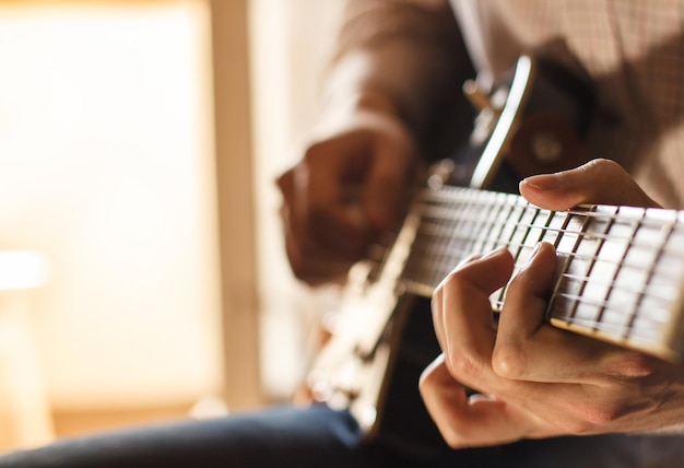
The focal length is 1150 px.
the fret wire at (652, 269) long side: 5 cm
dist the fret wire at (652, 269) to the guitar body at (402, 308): 38 cm
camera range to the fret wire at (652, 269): 47 cm
